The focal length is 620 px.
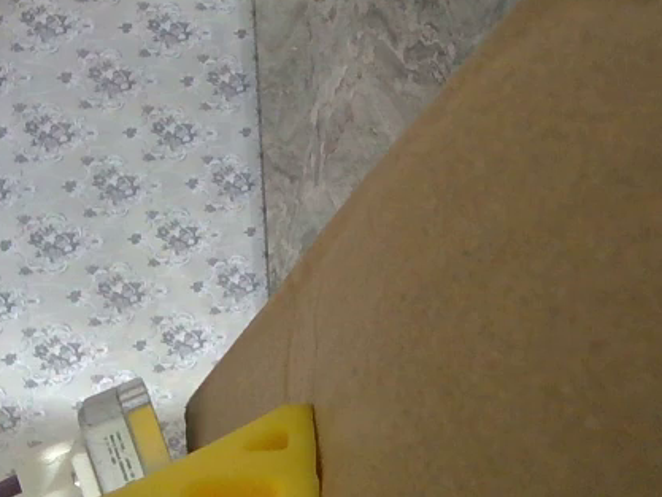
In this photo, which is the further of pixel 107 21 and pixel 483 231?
pixel 107 21

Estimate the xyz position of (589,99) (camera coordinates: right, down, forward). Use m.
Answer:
(0.026, -0.015, 0.063)

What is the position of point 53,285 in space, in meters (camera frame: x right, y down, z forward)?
(-0.290, 0.038, 0.641)

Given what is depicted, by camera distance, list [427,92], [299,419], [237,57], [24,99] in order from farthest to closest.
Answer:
[237,57], [24,99], [427,92], [299,419]

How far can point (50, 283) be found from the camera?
2.098 feet

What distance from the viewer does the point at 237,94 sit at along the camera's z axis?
711 mm

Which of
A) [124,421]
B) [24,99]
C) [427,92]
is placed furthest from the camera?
[24,99]

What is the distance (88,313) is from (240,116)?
0.276m

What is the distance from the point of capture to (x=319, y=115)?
52.2 cm

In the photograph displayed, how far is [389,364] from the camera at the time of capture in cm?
7.6

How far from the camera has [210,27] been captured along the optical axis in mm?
697

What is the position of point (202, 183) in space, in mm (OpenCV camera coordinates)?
(-146, -74, 699)

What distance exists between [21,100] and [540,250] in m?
0.673

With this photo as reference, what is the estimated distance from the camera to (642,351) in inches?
2.04

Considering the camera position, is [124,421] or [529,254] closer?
[529,254]

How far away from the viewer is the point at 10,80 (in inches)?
24.30

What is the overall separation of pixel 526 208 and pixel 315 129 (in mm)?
479

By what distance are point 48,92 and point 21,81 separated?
0.028 meters

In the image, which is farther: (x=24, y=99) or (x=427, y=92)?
(x=24, y=99)

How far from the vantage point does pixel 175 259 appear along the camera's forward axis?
2.264ft

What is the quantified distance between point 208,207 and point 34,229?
18.4 centimetres

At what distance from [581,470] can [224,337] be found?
2.236 feet

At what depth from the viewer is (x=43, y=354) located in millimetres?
639
